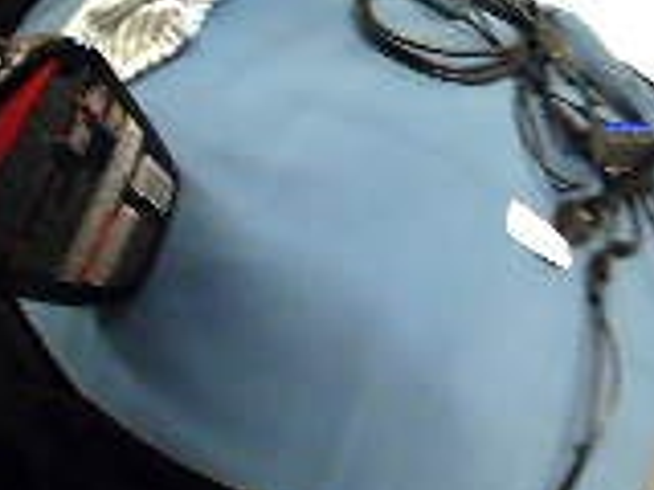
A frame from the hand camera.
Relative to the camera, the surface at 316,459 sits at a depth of 145 millimetres.
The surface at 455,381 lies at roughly 150 millimetres from the camera.
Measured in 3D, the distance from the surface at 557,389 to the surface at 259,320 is 182 millimetres.
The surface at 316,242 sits 170 millimetres from the camera.
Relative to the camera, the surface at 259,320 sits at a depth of 163 millimetres.
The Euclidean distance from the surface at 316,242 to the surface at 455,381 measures 106 millimetres.
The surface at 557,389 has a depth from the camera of 147 millimetres.
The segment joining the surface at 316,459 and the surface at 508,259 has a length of 157 millimetres.
